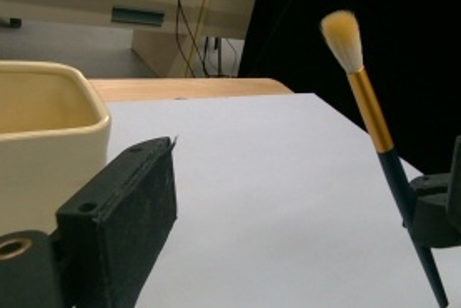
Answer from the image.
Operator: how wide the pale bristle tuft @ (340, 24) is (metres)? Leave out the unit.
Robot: 0.011
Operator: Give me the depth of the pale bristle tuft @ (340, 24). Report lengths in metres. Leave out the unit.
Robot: 0.123
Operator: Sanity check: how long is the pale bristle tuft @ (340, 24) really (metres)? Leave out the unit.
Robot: 0.021
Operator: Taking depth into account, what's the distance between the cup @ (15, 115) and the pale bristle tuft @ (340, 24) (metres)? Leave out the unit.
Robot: 0.223
